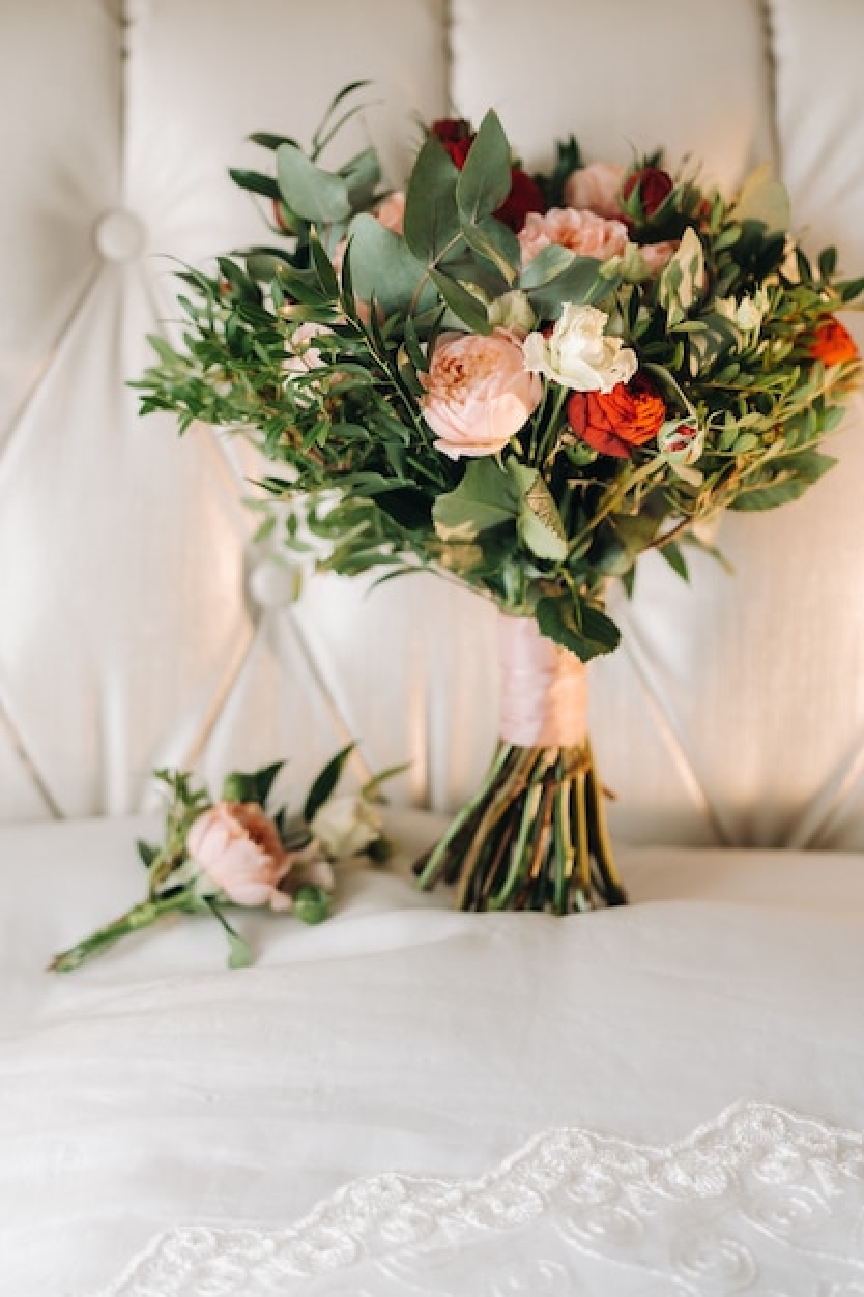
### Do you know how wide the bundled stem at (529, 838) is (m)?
About 0.113 meters.

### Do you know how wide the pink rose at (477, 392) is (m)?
About 0.065 meters.

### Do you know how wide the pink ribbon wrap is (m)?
About 0.049 meters.

